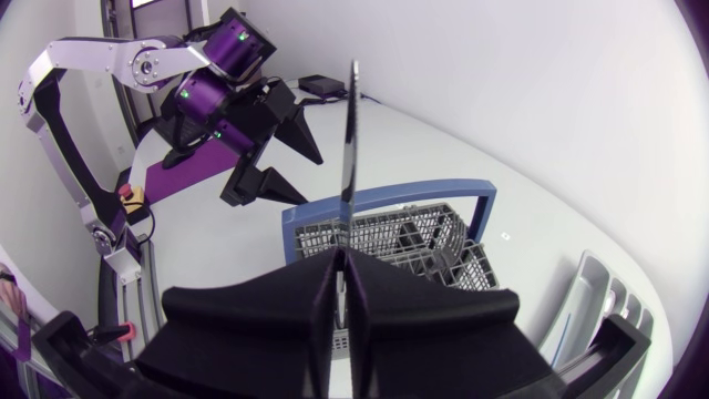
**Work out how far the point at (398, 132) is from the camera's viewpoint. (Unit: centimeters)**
The point at (398, 132) sits about 77.5 cm away.

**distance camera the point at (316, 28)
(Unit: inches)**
Estimated at 44.5 in.

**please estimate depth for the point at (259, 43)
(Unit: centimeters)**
Looks like 21.2 cm.

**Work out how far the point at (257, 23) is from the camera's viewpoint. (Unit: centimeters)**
The camera is 175.0 cm from the point at (257, 23).

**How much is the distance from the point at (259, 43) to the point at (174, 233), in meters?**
Best guess: 0.449 m.

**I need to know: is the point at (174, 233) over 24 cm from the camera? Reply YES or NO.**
YES.

